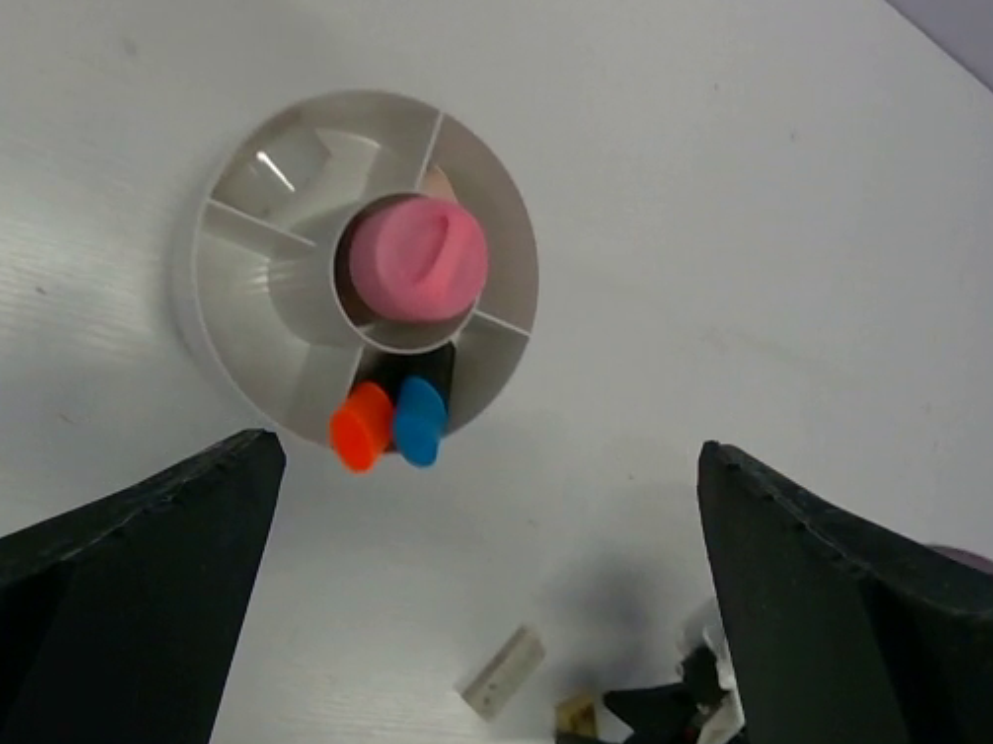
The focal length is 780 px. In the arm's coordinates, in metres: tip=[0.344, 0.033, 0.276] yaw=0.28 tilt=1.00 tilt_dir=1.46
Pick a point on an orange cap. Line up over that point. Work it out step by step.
Orange cap: pixel (364, 419)
Going straight down, the gripper lands at: (271, 410)
Offset right in the picture ~ 0.030 m
Offset up in the picture ~ -0.003 m
Picture right, in the arm's axes = (cos(yaw), sin(yaw)) = (cos(0.28), sin(0.28)) = (0.961, 0.276)
Picture up, in the arm's axes = (-sin(yaw), cos(yaw)) = (-0.276, 0.961)
Move = offset right * picture right + offset up * picture up = 0.030 * (0.961, 0.276) + (-0.003) * (-0.276, 0.961) = (0.030, 0.005) m
Goal = tip + move = (0.344, 0.033) + (0.030, 0.005) = (0.374, 0.038) m
Length of the move = sqrt(0.030**2 + 0.005**2) = 0.030 m
Lined up to begin with (within 0.02 m)? 0.030 >= 0.02, so no
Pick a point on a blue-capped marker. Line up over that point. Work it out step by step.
Blue-capped marker: pixel (421, 419)
Going straight down, the gripper lands at: (271, 410)
Offset right in the picture ~ 0.054 m
Offset up in the picture ~ -0.004 m
Picture right, in the arm's axes = (cos(yaw), sin(yaw)) = (cos(0.28), sin(0.28)) = (0.961, 0.276)
Picture up, in the arm's axes = (-sin(yaw), cos(yaw)) = (-0.276, 0.961)
Move = offset right * picture right + offset up * picture up = 0.054 * (0.961, 0.276) + (-0.004) * (-0.276, 0.961) = (0.053, 0.011) m
Goal = tip + move = (0.344, 0.033) + (0.053, 0.011) = (0.397, 0.044) m
Length of the move = sqrt(0.053**2 + 0.011**2) = 0.054 m
Lined up to begin with (within 0.02 m)? 0.054 >= 0.02, so no
